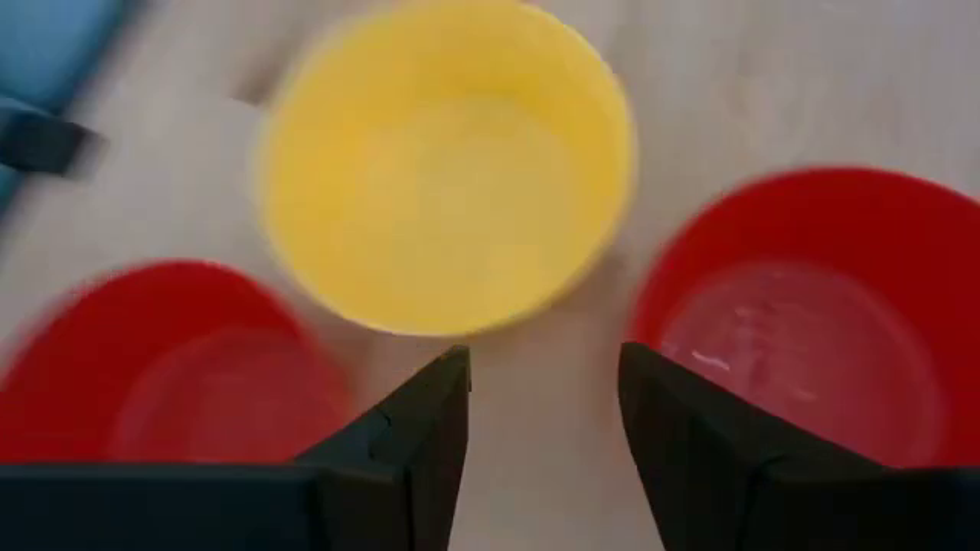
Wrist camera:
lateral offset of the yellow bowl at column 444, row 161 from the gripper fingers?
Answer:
left 3.0 cm
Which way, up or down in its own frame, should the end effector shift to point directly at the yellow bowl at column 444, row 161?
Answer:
up
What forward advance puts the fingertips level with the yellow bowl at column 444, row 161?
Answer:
10.8 cm
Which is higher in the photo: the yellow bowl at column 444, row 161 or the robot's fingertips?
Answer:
the yellow bowl at column 444, row 161
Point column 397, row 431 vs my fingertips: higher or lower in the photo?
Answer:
lower
